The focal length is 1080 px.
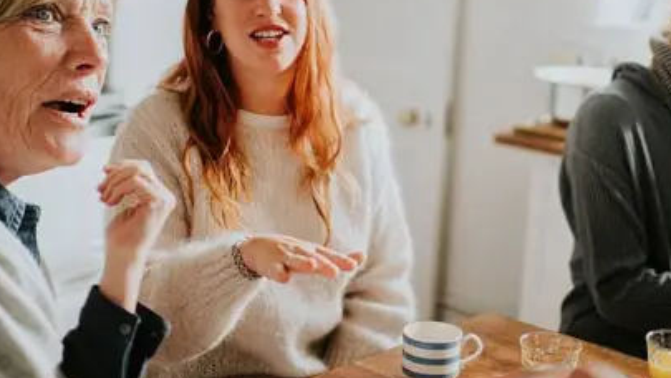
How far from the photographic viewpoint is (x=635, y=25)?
3094mm

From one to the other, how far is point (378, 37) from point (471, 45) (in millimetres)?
311

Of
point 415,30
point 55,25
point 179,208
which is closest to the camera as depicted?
point 55,25

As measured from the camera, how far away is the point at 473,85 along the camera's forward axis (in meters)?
3.36

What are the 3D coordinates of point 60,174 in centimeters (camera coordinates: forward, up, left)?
(230, 3, 57)

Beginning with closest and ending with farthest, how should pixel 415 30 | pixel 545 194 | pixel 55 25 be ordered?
1. pixel 55 25
2. pixel 545 194
3. pixel 415 30

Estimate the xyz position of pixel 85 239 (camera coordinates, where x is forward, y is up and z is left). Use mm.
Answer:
(2396, -110, 543)

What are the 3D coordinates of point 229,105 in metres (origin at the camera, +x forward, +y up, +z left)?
(2.01, 0.15, 0.19)

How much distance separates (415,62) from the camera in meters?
3.38

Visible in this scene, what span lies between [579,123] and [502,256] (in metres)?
1.35

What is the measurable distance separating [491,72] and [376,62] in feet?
1.26

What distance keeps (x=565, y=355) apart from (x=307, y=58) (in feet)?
2.46

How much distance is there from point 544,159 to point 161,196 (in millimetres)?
1689

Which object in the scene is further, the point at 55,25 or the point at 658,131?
the point at 658,131

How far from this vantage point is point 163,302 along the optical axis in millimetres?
1769

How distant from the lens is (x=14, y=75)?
1177 mm

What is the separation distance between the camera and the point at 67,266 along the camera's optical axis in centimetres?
237

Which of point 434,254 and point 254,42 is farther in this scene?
point 434,254

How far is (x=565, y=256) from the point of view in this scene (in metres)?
2.78

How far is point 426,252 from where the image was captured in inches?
137

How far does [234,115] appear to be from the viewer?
2.01 meters

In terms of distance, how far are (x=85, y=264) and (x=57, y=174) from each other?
9.1 inches

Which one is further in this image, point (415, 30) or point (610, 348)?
point (415, 30)
